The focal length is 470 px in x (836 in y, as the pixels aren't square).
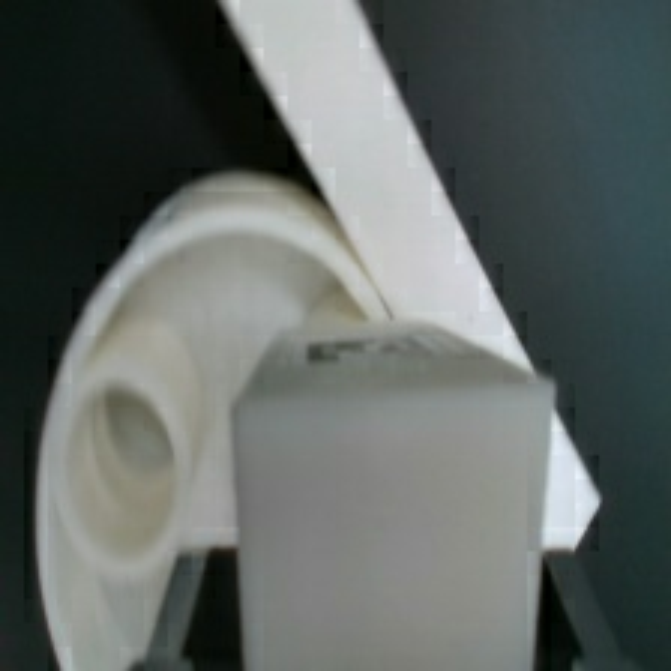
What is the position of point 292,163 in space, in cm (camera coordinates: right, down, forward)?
(-1.4, -2.7, 13.6)

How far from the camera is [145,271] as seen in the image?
0.12 m

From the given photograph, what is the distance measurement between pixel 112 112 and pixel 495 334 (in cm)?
10.7

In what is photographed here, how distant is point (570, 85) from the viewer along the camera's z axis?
14.4 centimetres

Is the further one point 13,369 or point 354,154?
point 13,369

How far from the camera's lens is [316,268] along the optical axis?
131 millimetres

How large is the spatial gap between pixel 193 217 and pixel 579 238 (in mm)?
119

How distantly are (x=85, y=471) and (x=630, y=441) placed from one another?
178 millimetres

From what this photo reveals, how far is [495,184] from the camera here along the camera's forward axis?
0.15m

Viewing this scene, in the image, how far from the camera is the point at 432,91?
138 mm

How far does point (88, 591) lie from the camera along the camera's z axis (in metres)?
0.14

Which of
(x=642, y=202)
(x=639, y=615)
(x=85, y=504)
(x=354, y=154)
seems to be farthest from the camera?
(x=639, y=615)

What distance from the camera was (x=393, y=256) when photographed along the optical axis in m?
0.11

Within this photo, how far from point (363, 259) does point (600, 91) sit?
0.285ft

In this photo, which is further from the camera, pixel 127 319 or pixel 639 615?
pixel 639 615

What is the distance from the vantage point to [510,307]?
0.506ft

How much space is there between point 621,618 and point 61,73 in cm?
21.6

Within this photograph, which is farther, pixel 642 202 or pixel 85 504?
pixel 642 202

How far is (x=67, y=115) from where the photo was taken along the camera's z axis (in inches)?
4.97

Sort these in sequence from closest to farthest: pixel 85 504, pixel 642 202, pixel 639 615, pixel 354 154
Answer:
pixel 354 154
pixel 85 504
pixel 642 202
pixel 639 615

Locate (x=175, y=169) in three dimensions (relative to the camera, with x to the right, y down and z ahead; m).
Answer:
(-0.046, -0.025, 0.132)

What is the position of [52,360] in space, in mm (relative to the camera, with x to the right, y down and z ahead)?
(-83, 5, 137)

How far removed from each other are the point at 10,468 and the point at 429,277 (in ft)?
0.41
